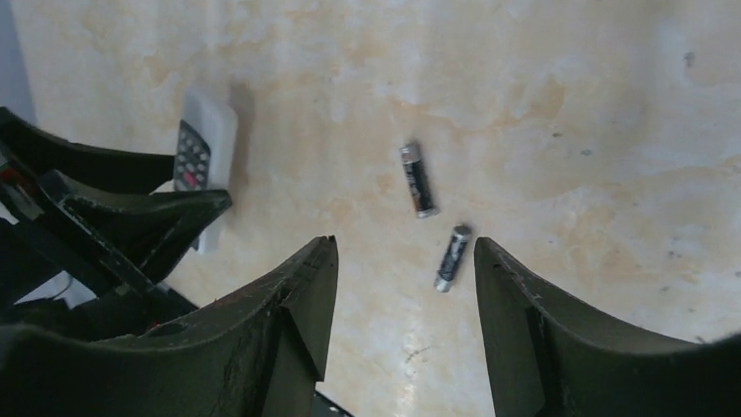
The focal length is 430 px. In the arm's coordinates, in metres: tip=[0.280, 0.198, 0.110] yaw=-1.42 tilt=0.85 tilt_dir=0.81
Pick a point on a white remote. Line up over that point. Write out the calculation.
White remote: pixel (208, 116)
Going straight down, the gripper lands at: (508, 192)
Error right in the image ≈ -0.202 m
Error up in the image ≈ 0.032 m
Image right, in the arm's axes = (cos(yaw), sin(yaw)) = (cos(-1.42), sin(-1.42)) = (0.150, -0.989)
Image up, in the arm's axes = (-sin(yaw), cos(yaw)) = (0.989, 0.150)
Move = error right · image right + error up · image up = -0.202 · (0.150, -0.989) + 0.032 · (0.989, 0.150) = (0.001, 0.205) m
Goal = tip + move = (0.280, 0.198) + (0.001, 0.205) = (0.281, 0.403) m
Distance to move = √(0.001² + 0.205²) = 0.205 m
Already lined up (within 0.02 m)? 0.205 ≥ 0.02, so no
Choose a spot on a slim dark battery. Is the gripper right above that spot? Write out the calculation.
Slim dark battery: pixel (410, 151)
Going straight down, the gripper lands at: (508, 192)
Error right in the image ≈ -0.056 m
Error up in the image ≈ 0.017 m
Image right, in the arm's axes = (cos(yaw), sin(yaw)) = (cos(-1.42), sin(-1.42)) = (0.150, -0.989)
Image up, in the arm's axes = (-sin(yaw), cos(yaw)) = (0.989, 0.150)
Move = error right · image right + error up · image up = -0.056 · (0.150, -0.989) + 0.017 · (0.989, 0.150) = (0.008, 0.058) m
Goal = tip + move = (0.280, 0.198) + (0.008, 0.058) = (0.288, 0.256) m
Distance to move = √(0.008² + 0.058²) = 0.059 m
Lined up (within 0.02 m)? 0.059 ≥ 0.02, so no
